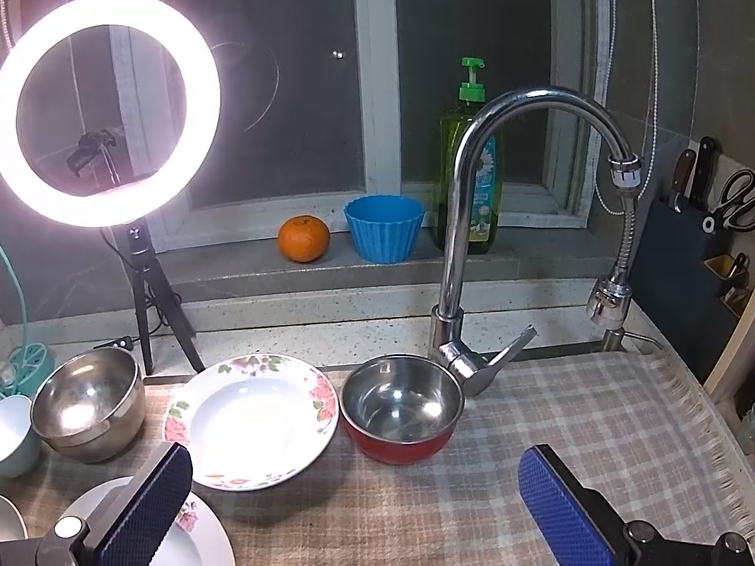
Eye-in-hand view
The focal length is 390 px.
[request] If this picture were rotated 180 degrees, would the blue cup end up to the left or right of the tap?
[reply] right
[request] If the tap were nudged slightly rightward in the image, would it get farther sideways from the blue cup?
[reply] yes
